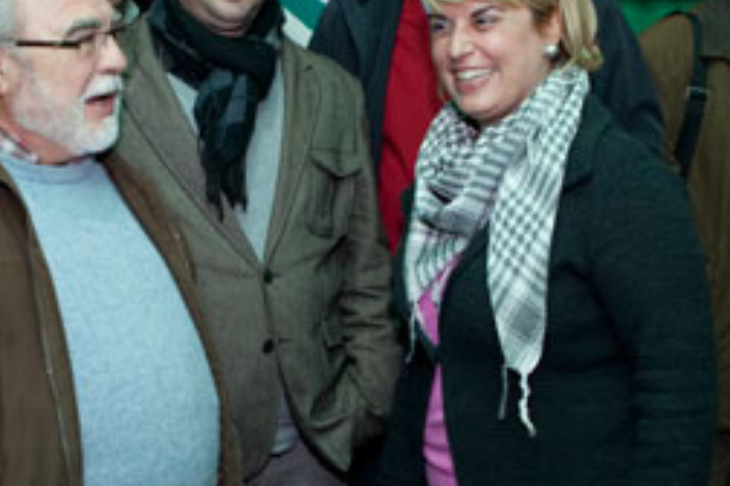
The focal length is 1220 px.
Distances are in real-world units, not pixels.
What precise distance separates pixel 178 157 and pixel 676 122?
153 centimetres

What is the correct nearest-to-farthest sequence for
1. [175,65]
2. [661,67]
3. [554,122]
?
[554,122]
[175,65]
[661,67]

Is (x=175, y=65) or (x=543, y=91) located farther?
(x=175, y=65)

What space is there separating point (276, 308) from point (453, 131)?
1.73 feet

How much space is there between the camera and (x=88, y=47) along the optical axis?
2061 mm

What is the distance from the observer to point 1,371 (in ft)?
6.05

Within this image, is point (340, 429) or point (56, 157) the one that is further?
point (340, 429)

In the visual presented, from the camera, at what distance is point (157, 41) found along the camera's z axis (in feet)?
8.55

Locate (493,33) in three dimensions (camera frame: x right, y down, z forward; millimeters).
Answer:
(214, -350, 2088)

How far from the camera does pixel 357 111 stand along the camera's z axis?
273 centimetres

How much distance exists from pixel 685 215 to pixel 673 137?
57.9 inches

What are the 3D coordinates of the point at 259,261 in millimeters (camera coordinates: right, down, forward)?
(-219, 40, 2512)

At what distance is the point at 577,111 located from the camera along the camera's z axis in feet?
6.60

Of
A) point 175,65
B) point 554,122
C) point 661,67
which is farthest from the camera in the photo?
point 661,67

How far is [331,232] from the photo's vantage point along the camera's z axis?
2642mm

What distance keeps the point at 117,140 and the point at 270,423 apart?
0.67 m

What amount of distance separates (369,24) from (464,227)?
1060 millimetres

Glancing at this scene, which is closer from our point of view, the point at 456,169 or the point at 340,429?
the point at 456,169

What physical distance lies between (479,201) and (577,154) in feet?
0.63

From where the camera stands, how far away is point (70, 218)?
202 centimetres

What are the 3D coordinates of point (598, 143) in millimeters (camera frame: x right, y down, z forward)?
(369, -157, 1978)

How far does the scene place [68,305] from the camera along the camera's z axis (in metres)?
1.93

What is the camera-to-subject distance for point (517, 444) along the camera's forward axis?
1998 mm
